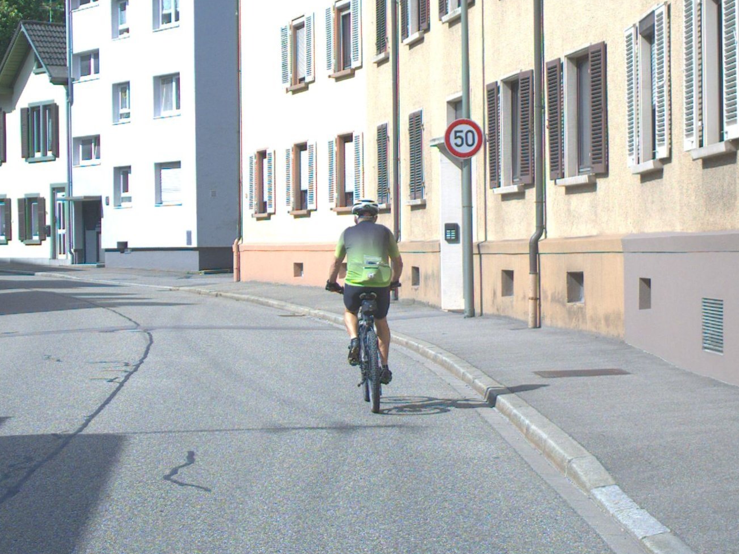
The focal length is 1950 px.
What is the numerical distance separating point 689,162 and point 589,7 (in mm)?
5477

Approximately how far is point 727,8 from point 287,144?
30366mm

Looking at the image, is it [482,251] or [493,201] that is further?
[482,251]

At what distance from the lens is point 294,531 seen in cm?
997

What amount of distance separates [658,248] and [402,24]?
17646 mm

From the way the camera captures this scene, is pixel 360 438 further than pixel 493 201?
No

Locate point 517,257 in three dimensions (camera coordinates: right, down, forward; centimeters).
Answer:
(210, -28, 2771)

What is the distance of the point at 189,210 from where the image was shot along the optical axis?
62205mm

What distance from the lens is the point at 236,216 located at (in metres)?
61.3

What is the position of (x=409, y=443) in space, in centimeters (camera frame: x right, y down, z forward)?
(29, 122, 1441)

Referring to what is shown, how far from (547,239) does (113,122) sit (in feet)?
138

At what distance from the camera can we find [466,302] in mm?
31915

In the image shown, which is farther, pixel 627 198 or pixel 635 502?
pixel 627 198

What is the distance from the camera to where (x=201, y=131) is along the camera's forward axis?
202ft

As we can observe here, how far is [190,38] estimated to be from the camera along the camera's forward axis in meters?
61.9

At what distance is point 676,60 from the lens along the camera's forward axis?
19.5 meters

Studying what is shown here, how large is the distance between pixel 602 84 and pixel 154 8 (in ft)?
135

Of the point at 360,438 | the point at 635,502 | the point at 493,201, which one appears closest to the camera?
the point at 635,502

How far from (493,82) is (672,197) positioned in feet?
31.5

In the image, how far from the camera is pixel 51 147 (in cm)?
7109

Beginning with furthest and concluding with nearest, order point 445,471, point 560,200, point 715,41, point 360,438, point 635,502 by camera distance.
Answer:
point 560,200 > point 715,41 > point 360,438 > point 445,471 > point 635,502

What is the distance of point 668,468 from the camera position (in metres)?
12.0

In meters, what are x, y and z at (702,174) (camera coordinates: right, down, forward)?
(3.11, -0.95, 18.38)
